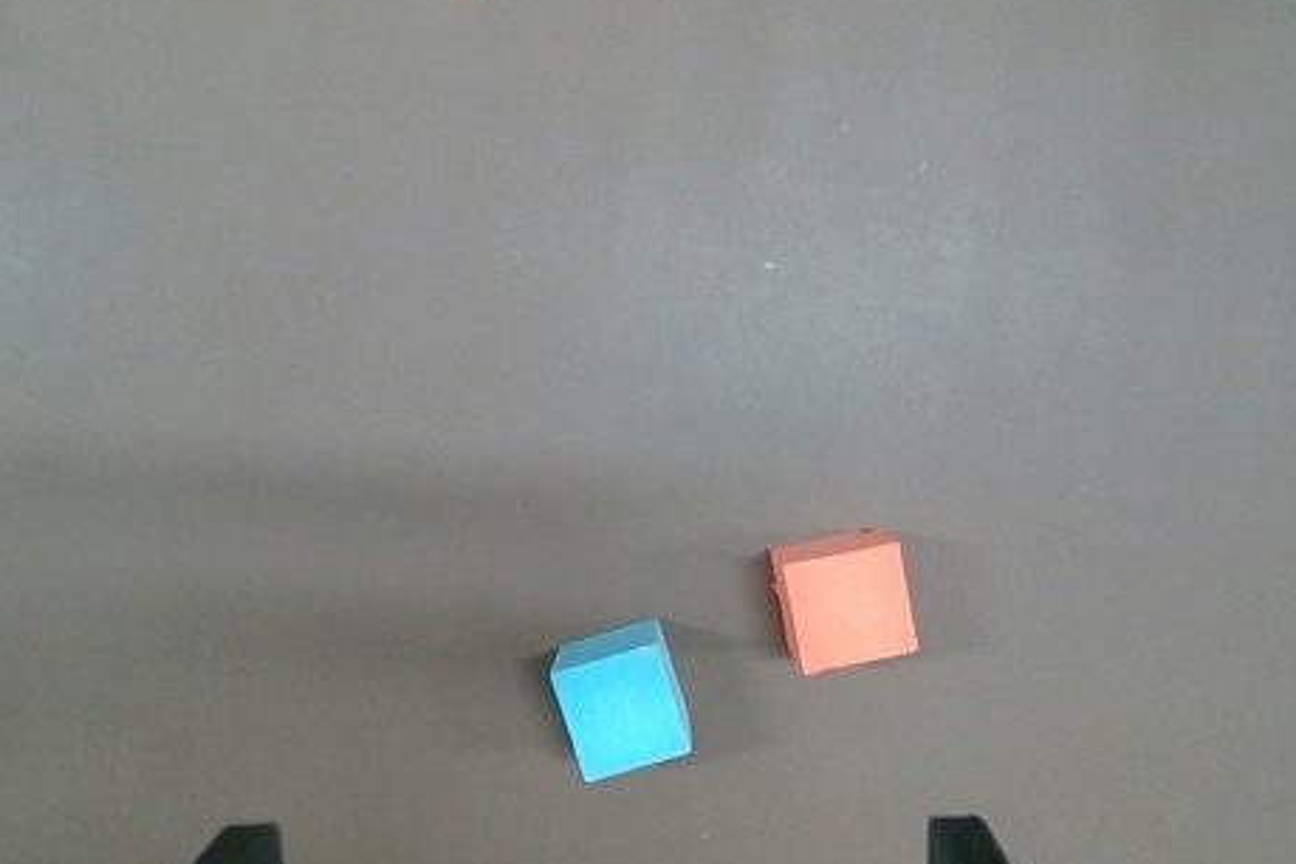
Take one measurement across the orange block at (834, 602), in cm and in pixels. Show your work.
Real size ≈ 6.6 cm
Edges: (782, 613), (907, 587)
Size in pixels = √((907 - 782)² + (613 - 587)²) = 128 px
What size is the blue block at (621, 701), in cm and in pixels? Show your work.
Real size ≈ 7.0 cm
Edges: (601, 636), (641, 766)
Size in pixels = √((641 - 601)² + (766 - 636)²) = 136 px
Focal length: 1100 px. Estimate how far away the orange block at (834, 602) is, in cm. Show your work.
Distance from the camera = focal length · real size / size in pixels = 1100 · 6.6 / 128 = 56.7 cm
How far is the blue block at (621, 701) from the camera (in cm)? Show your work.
Distance from the camera = focal length · real size / size in pixels = 1100 · 7.0 / 136 = 56.6 cm
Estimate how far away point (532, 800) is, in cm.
62.5
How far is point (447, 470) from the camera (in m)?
0.612
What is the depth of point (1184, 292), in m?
0.614
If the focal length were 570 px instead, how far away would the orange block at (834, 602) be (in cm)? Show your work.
Distance from the camera = focal length · real size / size in pixels = 570 · 6.6 / 128 = 29.4 cm
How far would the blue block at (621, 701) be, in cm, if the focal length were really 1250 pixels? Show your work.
Distance from the camera = focal length · real size / size in pixels = 1250 · 7.0 / 136 = 64.3 cm
